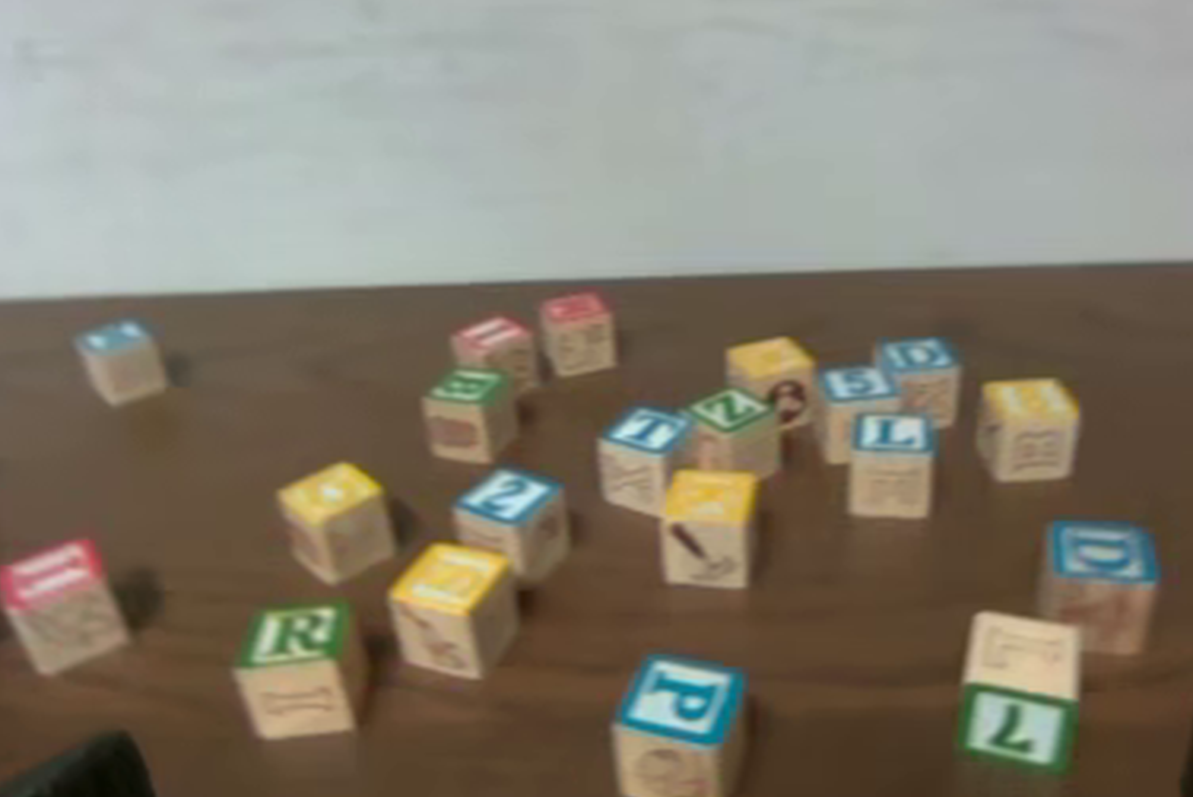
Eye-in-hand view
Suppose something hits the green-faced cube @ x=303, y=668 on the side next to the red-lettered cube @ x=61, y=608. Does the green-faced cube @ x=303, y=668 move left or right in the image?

Right

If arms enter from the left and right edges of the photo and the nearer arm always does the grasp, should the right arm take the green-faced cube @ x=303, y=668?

No

